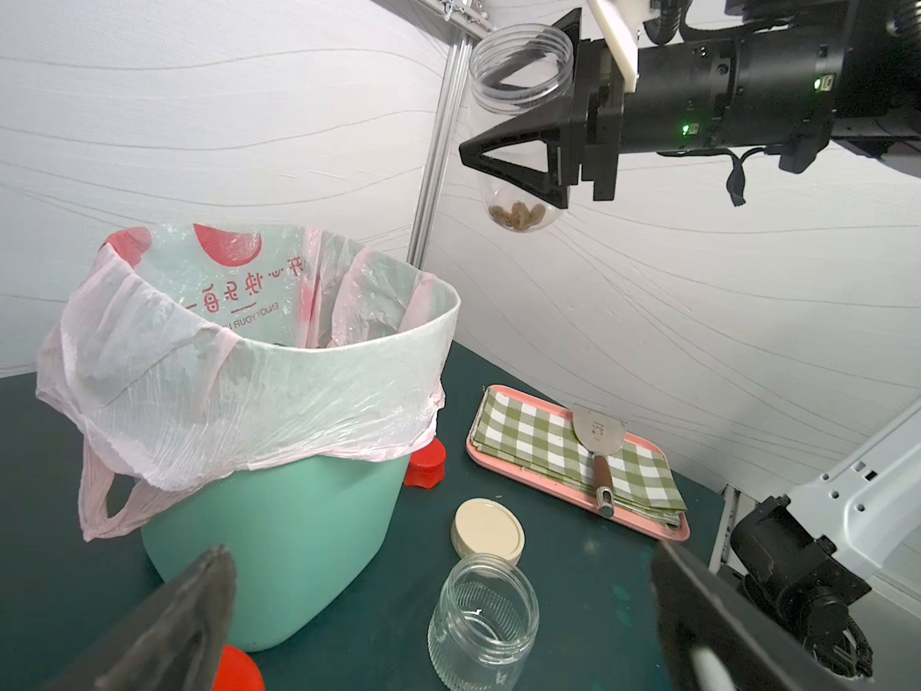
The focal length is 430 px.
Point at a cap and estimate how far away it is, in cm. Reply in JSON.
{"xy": [488, 531], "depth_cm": 46.1}
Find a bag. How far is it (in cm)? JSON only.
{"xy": [252, 349], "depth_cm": 20.7}
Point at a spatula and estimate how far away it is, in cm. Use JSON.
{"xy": [597, 431], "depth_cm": 69.3}
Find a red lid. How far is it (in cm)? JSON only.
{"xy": [425, 470], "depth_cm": 50.4}
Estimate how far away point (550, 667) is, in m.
0.369
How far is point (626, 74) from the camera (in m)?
0.214
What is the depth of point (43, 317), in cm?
52.4
